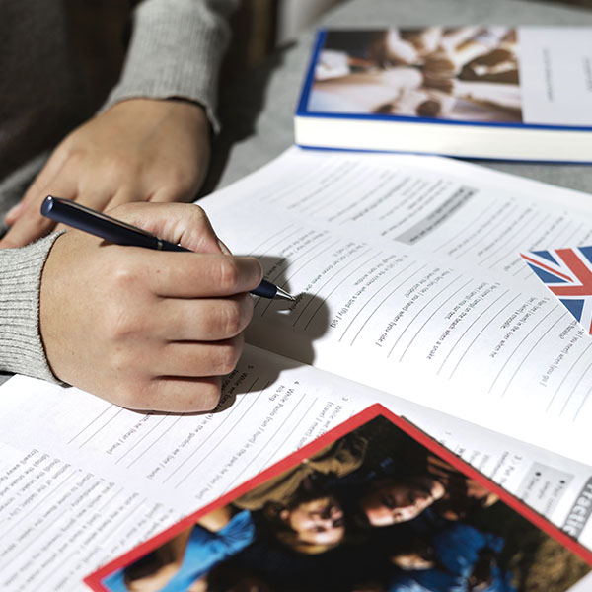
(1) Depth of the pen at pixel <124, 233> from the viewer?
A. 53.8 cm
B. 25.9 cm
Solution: A
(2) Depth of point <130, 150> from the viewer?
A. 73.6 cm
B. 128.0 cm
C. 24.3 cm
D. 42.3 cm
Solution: A
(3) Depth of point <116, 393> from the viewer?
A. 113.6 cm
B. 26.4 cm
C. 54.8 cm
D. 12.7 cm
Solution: C
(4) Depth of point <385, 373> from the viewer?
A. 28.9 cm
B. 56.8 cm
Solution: B
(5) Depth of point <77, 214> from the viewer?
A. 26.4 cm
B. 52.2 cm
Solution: B
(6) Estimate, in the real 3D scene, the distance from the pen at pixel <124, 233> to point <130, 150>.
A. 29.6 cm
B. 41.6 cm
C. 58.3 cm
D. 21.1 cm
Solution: D
